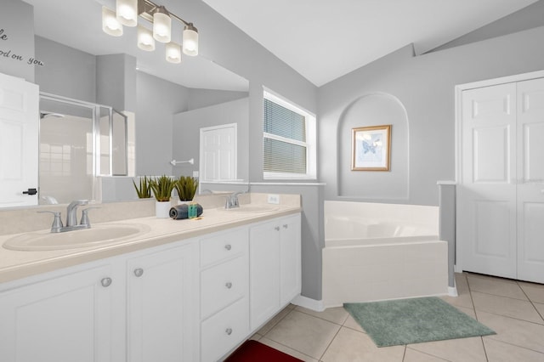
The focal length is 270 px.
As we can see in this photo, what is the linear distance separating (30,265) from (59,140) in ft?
2.38

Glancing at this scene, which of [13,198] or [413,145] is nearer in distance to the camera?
[13,198]

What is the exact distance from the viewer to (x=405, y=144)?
351 cm

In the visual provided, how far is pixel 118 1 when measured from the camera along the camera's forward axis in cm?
148

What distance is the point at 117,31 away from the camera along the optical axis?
1.50 m

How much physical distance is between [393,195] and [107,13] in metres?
3.47

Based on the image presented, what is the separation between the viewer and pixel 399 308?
214cm

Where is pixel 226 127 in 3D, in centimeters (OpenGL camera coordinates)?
(-39, 46, -231)

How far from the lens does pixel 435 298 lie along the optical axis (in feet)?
7.57

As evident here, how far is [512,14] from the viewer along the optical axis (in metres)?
3.12

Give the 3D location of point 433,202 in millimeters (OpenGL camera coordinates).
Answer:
(1967, -263, -3260)

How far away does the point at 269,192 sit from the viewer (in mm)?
2381

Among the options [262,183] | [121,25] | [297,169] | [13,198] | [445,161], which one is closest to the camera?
[13,198]

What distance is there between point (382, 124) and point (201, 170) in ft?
8.75

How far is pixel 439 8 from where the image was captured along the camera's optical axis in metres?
2.81

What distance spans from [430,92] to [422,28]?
2.40 feet

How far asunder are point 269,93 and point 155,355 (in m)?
2.62

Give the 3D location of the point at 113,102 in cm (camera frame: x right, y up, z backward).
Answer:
(-86, 43, -146)

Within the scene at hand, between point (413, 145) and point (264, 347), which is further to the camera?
point (413, 145)

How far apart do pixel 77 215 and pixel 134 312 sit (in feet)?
2.02

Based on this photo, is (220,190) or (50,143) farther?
(220,190)

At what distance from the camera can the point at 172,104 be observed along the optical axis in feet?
6.03

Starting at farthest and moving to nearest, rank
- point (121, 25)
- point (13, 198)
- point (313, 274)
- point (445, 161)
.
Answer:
point (445, 161) > point (313, 274) > point (121, 25) > point (13, 198)
